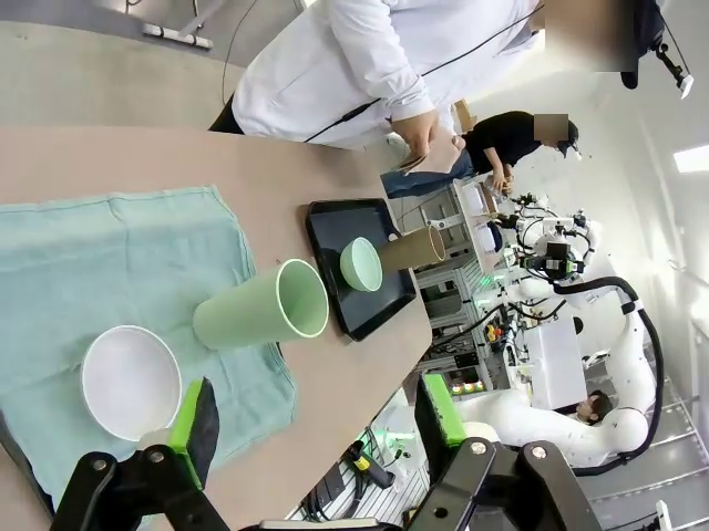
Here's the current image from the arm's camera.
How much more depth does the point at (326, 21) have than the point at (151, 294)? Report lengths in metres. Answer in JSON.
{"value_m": 0.203}
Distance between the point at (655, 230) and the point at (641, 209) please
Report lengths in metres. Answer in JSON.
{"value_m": 0.369}
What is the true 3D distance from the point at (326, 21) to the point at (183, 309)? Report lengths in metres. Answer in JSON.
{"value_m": 0.565}
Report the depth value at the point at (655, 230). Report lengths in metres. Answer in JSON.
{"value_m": 3.698}
